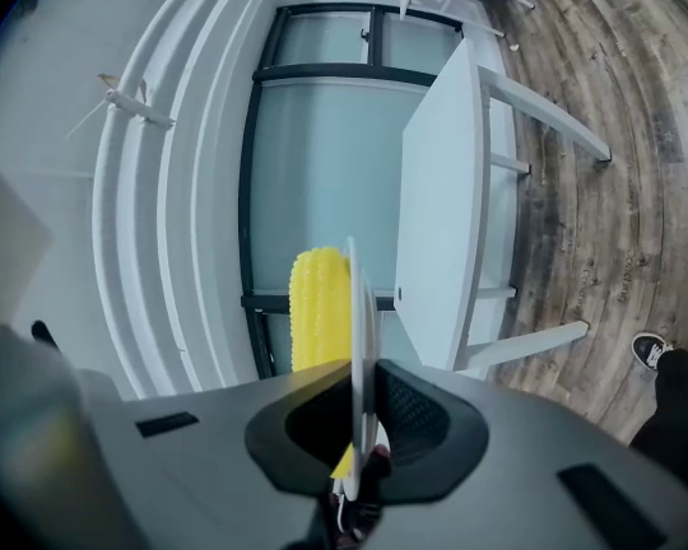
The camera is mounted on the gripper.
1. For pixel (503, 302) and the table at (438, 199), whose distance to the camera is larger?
Pixel (503, 302) is farther.
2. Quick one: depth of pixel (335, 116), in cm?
About 104.1cm from the camera.
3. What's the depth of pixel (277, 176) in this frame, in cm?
About 114.3cm from the camera.
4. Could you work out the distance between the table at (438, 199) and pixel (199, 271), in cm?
Straight line: 118.2cm.
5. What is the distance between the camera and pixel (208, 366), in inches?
That's 41.6in.
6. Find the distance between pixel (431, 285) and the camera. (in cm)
Approximately 49.6cm.
